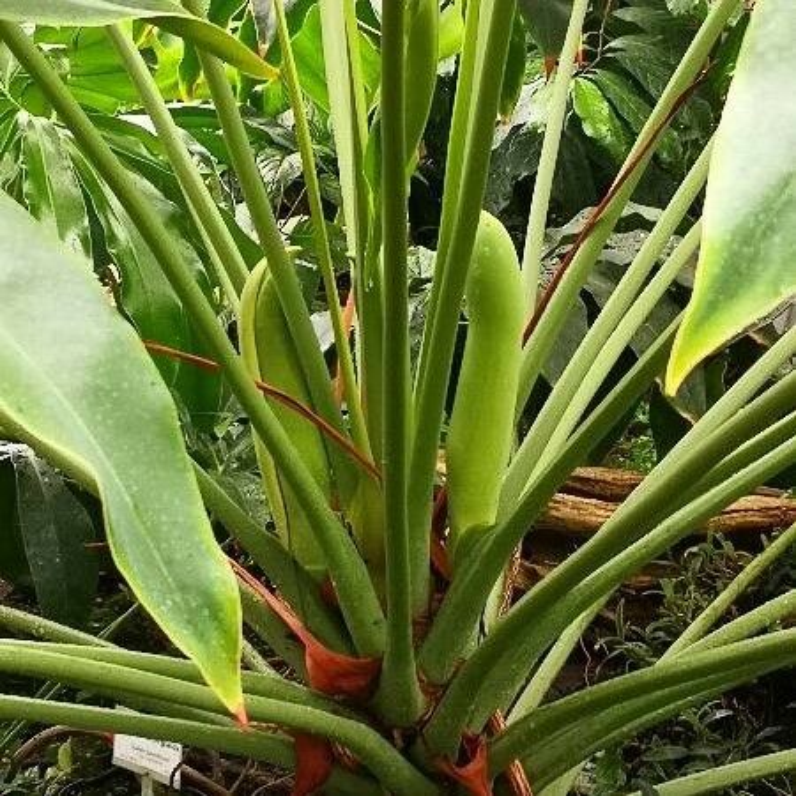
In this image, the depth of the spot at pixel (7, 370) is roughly 1.33 m.
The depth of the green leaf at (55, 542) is 2.41 m.
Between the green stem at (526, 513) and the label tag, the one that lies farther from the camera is the label tag.
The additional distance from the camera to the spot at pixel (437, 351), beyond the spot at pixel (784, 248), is 0.64 m.
